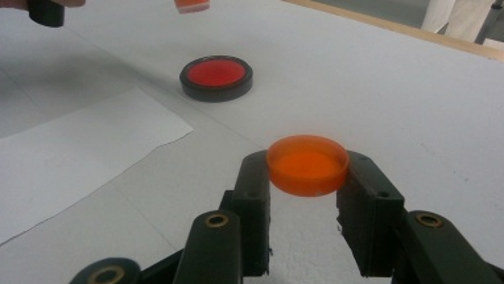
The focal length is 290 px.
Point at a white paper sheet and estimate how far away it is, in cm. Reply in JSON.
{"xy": [62, 157], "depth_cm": 20.5}
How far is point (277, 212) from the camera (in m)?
0.175
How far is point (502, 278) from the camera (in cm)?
6.1
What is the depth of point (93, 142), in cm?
21.8
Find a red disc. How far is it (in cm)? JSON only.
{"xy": [214, 73], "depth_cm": 27.3}
